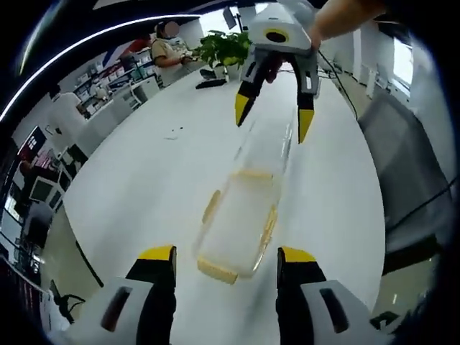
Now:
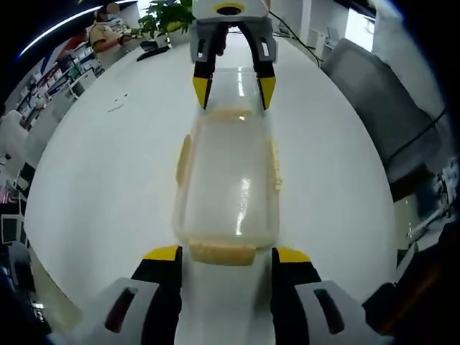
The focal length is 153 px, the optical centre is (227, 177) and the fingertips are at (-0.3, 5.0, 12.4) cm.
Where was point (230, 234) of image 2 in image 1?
[228, 262]
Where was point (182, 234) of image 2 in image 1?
[197, 254]
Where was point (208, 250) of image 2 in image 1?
[210, 268]
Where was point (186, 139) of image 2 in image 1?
[217, 191]
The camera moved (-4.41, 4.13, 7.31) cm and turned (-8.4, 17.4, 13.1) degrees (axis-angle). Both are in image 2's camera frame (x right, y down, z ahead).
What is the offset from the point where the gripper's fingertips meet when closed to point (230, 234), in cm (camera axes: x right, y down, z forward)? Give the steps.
Match in image 1: (228, 262)
Lens distortion: large, but it mostly cancels out here
With the camera's turn undone = (228, 262) rotated by (8.4, -17.4, -13.1) degrees = (198, 239)
Parallax in x = 198 − 230 = -32 px
Pixels from centre = 198 − 227 = -29 px
Depth = (focal length × move right − pixels from centre × move ahead) / parallax = (153 × (-4.41) − (-29) × 7.31) / (-32) = (-674.73 − (-211.99)) / (-32) = -462.74 / (-32) = 14.5 cm
Right of the camera ≈ 0.3 cm
Down from the camera ≈ 5.6 cm
Offset = (right, down, depth) − fingertips = (0.3, 5.6, 14.5) − (-0.3, 5.0, 12.4) = (0.6, 0.6, 2.1) cm
Between the fingers? no
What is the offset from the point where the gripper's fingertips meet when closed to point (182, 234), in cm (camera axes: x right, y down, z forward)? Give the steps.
Match in image 1: (197, 254)
Lens distortion: too large to triangulate
Depth by eye ≈ 15.0 cm
Right of the camera ≈ -4.8 cm
Down from the camera ≈ 6.0 cm
Offset = (right, down, depth) − fingertips = (-4.8, 6.0, 15.0) − (-0.3, 5.0, 12.4) = (-4.5, 1.0, 2.6) cm
Between the fingers? no
